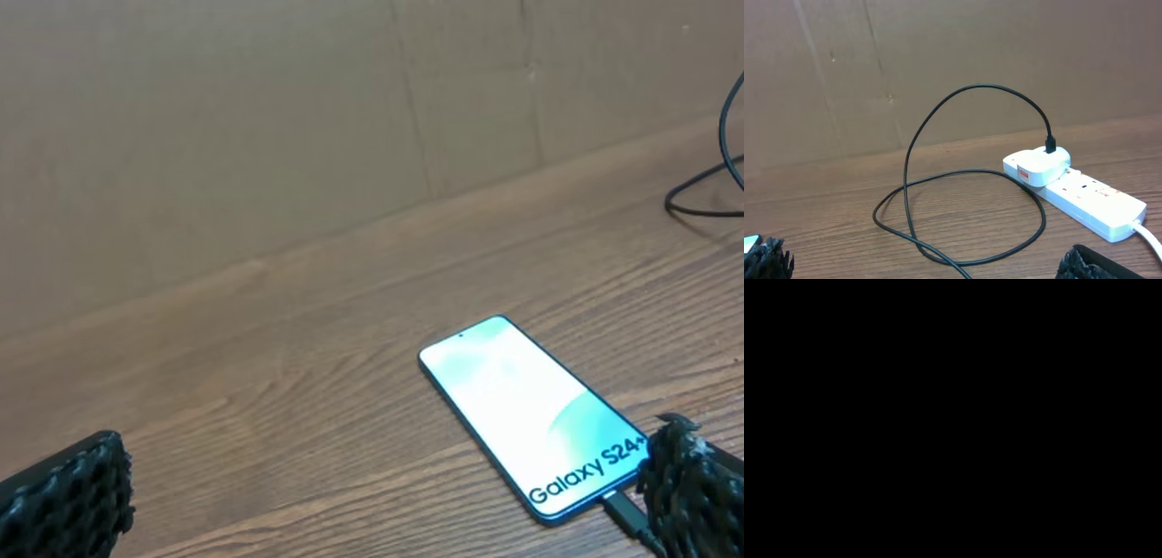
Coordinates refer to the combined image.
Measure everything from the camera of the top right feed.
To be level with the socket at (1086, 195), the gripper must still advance 22.5 centimeters.
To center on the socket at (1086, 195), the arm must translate right.
